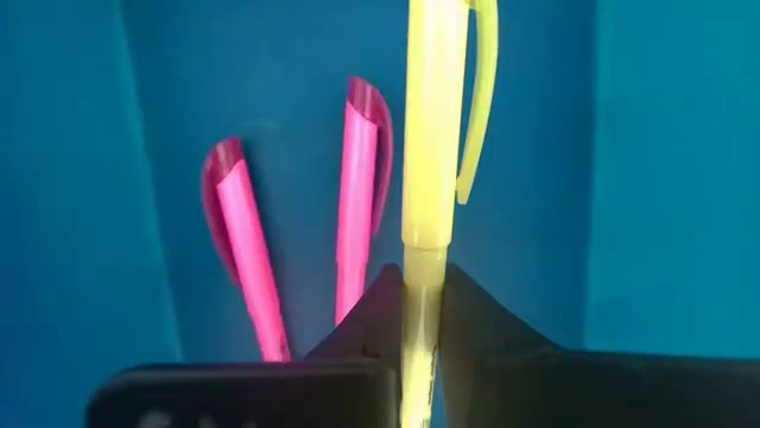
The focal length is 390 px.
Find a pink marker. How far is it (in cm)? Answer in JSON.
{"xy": [368, 113], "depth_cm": 12.7}
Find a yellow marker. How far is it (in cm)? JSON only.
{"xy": [436, 54], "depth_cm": 7.5}
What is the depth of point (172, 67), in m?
0.13
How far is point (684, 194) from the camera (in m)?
0.15
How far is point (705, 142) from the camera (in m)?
0.14
